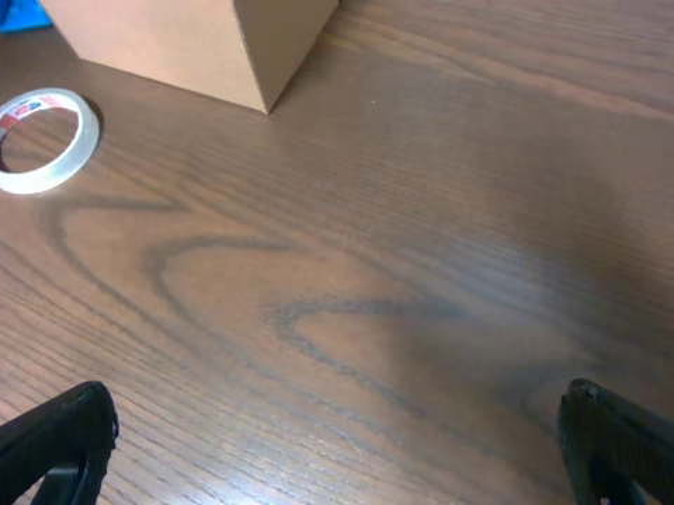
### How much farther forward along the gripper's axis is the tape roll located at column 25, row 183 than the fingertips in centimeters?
Measured along the approach axis, the fingertips are short of the tape roll located at column 25, row 183 by 25 centimetres.

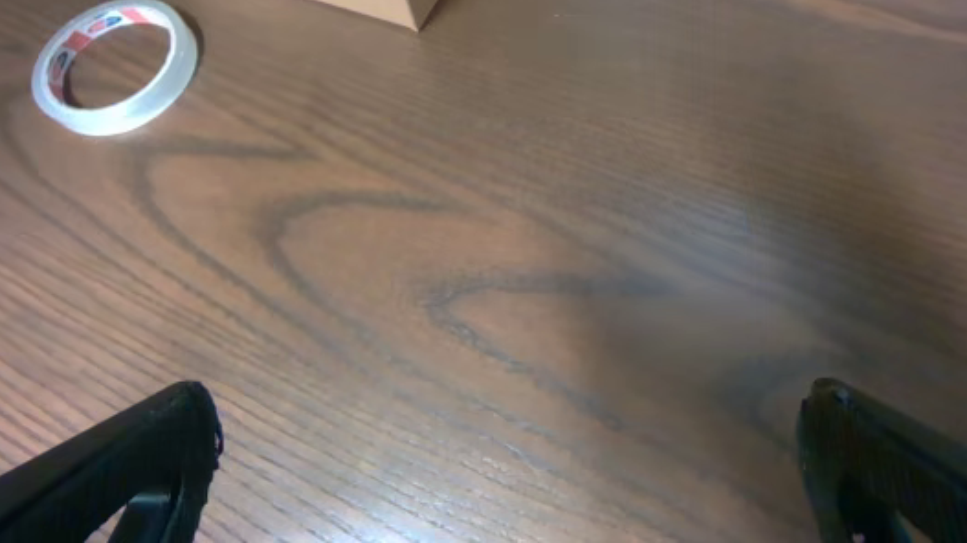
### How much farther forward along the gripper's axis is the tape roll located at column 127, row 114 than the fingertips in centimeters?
Measured along the approach axis, the fingertips are short of the tape roll located at column 127, row 114 by 25 centimetres.

